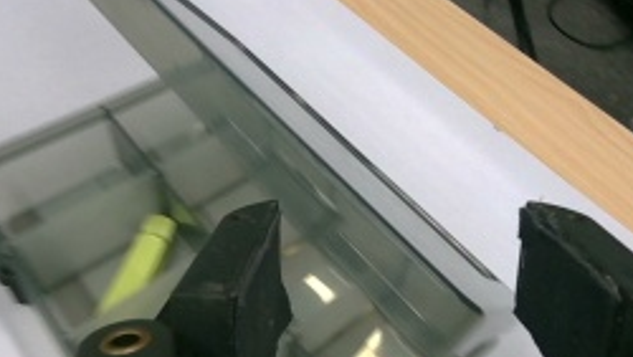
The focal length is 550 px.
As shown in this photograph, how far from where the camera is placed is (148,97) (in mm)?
280

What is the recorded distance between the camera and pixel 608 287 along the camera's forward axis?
7.0cm

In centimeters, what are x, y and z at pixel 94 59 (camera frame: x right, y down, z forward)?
(-13.3, -7.1, 34.6)

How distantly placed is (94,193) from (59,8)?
0.158m

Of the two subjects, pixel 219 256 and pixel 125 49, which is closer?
pixel 219 256

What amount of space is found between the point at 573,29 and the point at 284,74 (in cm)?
142.4

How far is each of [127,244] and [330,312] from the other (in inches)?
3.96

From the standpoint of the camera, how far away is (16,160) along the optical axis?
0.253m

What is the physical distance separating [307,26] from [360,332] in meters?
0.222

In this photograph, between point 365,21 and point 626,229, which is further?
point 365,21

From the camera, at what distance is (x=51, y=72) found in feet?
1.104

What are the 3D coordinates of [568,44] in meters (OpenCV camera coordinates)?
(0.687, -0.366, 1.473)

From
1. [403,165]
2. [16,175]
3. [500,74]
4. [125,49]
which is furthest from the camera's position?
[500,74]

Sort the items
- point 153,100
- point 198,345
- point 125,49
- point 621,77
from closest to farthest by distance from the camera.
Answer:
point 198,345 → point 153,100 → point 125,49 → point 621,77

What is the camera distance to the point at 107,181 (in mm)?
288

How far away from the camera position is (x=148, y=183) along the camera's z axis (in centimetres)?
24.5

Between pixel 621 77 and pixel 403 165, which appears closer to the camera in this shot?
pixel 403 165

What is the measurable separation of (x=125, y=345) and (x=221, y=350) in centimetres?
1.2

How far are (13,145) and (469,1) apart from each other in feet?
4.918

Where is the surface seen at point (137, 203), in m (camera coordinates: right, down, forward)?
(-0.078, 0.012, 0.249)

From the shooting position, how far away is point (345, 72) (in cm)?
35.6

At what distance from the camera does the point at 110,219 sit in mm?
245

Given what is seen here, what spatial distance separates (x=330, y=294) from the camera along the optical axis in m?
0.253
